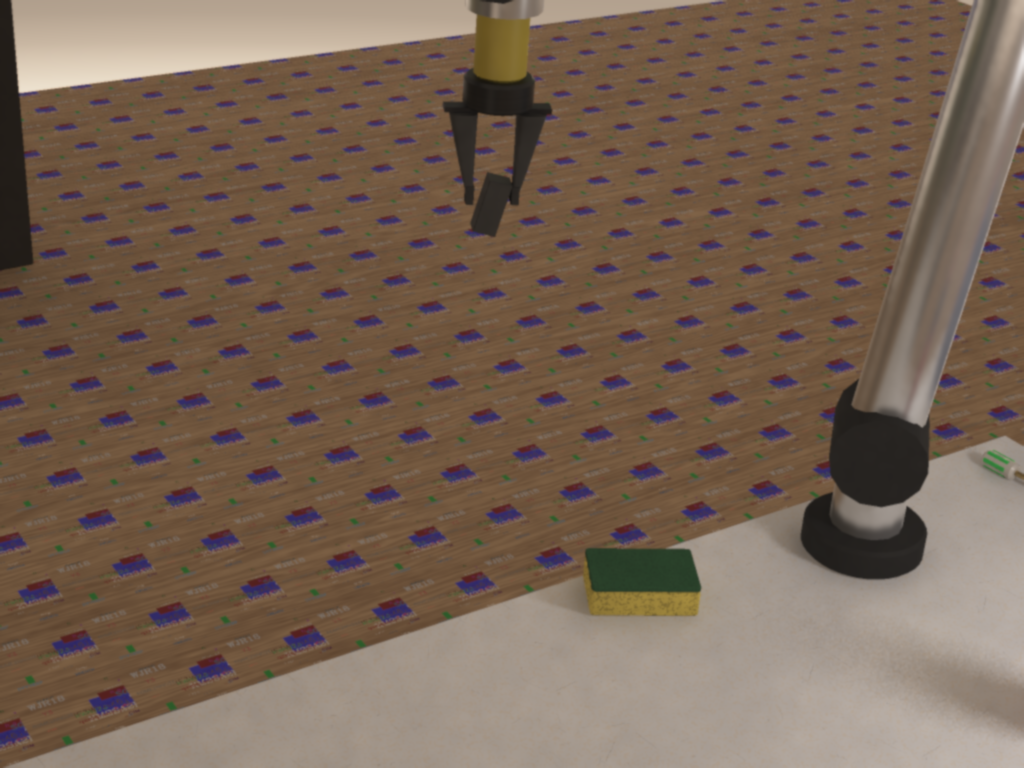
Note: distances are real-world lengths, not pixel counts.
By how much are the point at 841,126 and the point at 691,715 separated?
447.0cm

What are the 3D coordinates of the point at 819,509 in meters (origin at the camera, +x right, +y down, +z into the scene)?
(0.341, 0.139, 1.888)

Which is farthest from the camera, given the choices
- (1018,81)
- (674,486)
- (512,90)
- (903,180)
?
(903,180)

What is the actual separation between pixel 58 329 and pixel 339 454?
2.971ft

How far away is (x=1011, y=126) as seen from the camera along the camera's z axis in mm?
1614

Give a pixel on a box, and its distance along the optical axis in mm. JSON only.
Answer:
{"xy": [491, 204], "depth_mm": 1791}

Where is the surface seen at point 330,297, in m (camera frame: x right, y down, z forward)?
(-0.468, -0.223, 4.396)

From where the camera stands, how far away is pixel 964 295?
5.613 feet

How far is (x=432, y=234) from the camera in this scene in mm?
4796

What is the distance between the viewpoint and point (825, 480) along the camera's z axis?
3715 millimetres

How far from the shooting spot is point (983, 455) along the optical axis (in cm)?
205.4

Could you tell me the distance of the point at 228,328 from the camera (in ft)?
13.802

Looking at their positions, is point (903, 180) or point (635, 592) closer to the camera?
point (635, 592)

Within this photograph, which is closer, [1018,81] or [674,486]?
[1018,81]

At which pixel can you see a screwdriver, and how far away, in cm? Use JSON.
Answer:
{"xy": [1001, 465], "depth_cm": 203.4}

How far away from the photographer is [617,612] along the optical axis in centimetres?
174.5

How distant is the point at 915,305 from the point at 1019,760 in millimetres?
451

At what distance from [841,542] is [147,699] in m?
1.524

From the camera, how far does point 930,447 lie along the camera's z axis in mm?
3870
